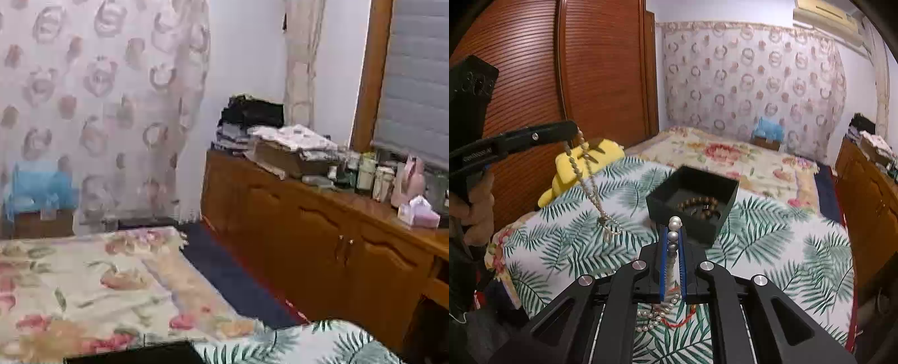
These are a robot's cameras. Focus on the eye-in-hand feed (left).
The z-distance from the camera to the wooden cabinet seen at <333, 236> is 1.657 meters.
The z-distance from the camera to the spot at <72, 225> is 1.910 meters.
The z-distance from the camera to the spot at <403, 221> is 1.491 meters.
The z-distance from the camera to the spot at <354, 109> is 2.110 meters.
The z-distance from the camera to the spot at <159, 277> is 1.242 meters.
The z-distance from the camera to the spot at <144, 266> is 1.300 meters.
